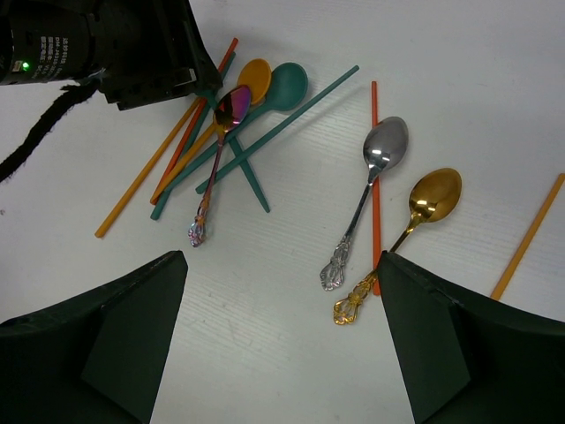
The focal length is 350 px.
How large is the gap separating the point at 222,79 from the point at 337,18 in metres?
0.123

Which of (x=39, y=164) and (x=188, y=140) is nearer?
(x=188, y=140)

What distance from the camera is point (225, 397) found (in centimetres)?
32.8

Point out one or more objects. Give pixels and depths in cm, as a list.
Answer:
- silver spoon (375,172): 29.4 cm
- gold spoon (419,212): 28.0 cm
- pink iridescent spoon (222,132): 32.6 cm

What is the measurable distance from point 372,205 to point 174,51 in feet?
0.649

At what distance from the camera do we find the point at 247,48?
34.3cm

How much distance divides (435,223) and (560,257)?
9.3 cm

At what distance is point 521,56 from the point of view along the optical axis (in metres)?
0.280

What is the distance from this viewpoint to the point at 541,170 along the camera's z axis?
272 mm

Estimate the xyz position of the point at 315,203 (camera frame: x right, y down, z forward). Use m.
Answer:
(0.033, -0.006, 0.317)

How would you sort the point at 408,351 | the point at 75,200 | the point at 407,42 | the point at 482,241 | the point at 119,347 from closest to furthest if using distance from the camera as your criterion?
the point at 119,347 → the point at 408,351 → the point at 482,241 → the point at 407,42 → the point at 75,200

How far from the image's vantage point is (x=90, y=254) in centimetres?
37.7

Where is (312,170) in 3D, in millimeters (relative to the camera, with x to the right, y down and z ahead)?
(30, -37, 319)

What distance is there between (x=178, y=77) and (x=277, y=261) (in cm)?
17.6

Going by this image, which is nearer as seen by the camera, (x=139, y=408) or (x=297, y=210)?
(x=139, y=408)

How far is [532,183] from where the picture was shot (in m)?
0.273

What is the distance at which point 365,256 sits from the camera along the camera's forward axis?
0.994 ft

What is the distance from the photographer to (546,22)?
277 millimetres
